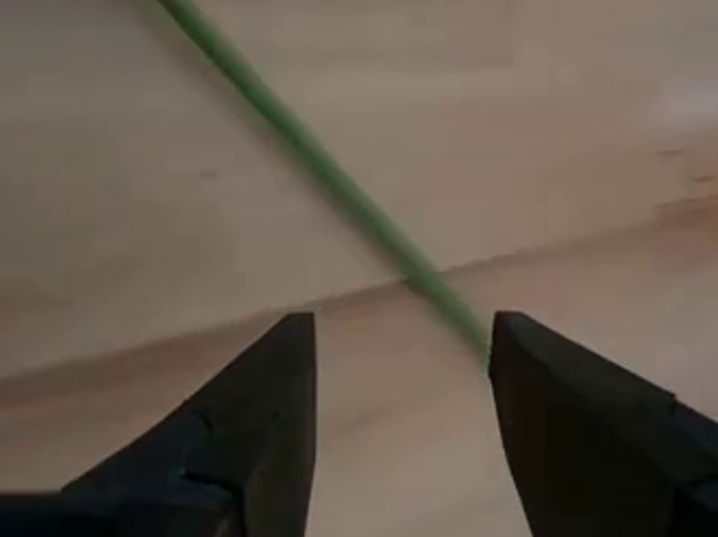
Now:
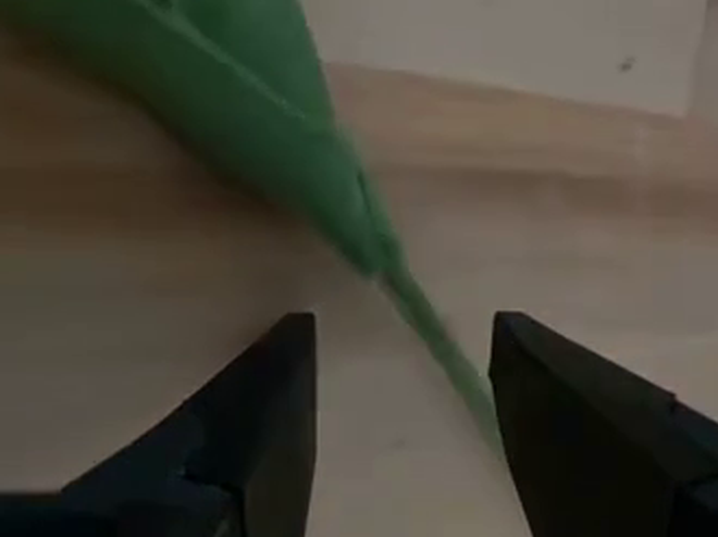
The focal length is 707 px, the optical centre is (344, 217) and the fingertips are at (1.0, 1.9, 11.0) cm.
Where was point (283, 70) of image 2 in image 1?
out of view
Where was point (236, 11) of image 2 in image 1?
out of view
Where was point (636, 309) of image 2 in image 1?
[427, 47]
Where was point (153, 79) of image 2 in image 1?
out of view
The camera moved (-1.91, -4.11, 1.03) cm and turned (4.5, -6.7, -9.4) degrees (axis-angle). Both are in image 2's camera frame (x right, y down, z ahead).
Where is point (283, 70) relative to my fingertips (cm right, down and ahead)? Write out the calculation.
Same point in image 1: out of view, so can't triangulate
Estimated depth ≈ 9.4 cm
Right of the camera = (x - centre x) * depth / focal length = (283 - 344) * 9.4 / 707 = -0.8 cm
Down from the camera = (y - centre y) * depth / focal length = (70 - 217) * 9.4 / 707 = -2.0 cm
Offset = (right, down, depth) - fingertips = (-0.8, -2.0, 9.4) - (1.0, 1.9, 11.0) = (-1.8, -3.9, -1.6) cm
Is that point where the fingertips would close? no
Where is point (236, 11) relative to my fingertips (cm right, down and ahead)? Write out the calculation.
Same point in image 1: out of view, so can't triangulate
Estimated depth ≈ 9.0 cm
Right of the camera = (x - centre x) * depth / focal length = (236 - 344) * 9.0 / 707 = -1.4 cm
Down from the camera = (y - centre y) * depth / focal length = (11 - 217) * 9.0 / 707 = -2.6 cm
Offset = (right, down, depth) - fingertips = (-1.4, -2.6, 9.0) - (1.0, 1.9, 11.0) = (-2.4, -4.5, -2.0) cm
Is that point where the fingertips would close? no
